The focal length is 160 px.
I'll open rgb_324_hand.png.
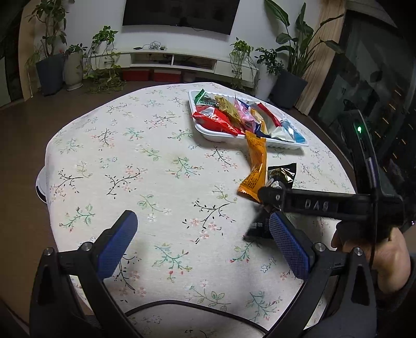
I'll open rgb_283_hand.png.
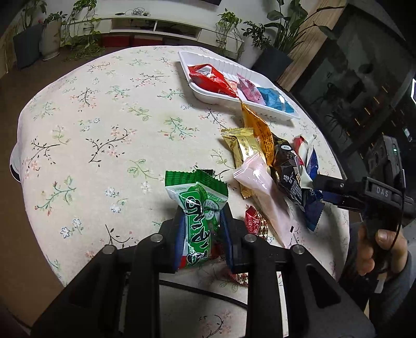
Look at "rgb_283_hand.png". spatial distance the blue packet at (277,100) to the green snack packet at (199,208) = 31.9 cm.
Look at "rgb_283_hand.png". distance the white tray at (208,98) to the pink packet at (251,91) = 13.9 cm.
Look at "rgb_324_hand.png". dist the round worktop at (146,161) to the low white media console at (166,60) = 191.0 cm.
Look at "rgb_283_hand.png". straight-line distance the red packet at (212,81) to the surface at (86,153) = 19.2 cm.
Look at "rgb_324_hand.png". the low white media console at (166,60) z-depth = 160.0 cm.
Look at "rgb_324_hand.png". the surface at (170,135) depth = 27.4 cm.
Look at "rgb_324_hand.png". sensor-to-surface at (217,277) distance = 13.5 cm.
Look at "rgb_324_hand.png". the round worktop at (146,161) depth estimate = 22.1 cm.
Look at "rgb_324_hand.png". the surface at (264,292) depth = 12.5 cm.
